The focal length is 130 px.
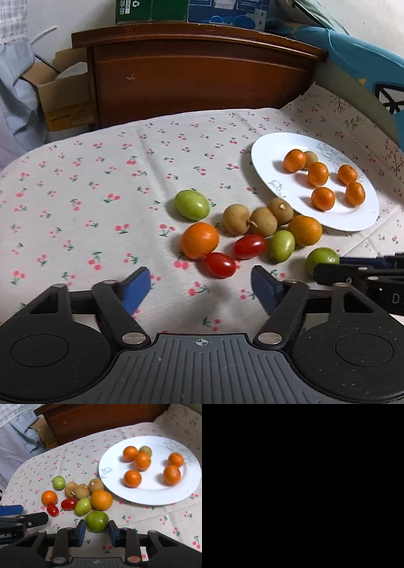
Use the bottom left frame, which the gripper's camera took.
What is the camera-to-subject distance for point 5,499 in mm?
308

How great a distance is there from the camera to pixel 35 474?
1.132 feet

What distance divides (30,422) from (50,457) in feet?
1.28

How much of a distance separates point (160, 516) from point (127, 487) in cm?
7.3

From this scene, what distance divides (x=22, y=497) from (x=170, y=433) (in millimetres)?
447

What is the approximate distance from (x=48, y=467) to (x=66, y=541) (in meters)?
0.31

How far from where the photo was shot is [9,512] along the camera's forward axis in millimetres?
182

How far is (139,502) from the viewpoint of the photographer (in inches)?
6.97

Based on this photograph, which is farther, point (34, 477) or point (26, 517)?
point (34, 477)

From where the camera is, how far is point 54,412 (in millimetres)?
379

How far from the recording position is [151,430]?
342 mm

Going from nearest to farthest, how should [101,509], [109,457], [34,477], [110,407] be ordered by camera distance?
[101,509] < [109,457] < [34,477] < [110,407]

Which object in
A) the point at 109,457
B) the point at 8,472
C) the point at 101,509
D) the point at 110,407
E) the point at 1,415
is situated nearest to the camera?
the point at 101,509

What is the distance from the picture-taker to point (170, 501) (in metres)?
0.16

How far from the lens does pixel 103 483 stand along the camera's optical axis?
0.22 meters

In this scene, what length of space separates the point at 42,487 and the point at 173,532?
28.8 cm

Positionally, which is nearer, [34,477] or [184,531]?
[184,531]

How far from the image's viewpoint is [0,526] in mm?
97

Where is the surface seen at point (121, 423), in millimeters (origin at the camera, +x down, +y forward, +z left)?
(-220, 403, -71)

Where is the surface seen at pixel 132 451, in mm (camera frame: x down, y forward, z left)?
(-68, 238, -62)

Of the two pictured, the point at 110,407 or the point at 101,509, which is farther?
the point at 110,407

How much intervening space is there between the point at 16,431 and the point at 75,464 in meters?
0.47

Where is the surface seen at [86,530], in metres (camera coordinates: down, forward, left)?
(0.066, 0.179, 0.021)
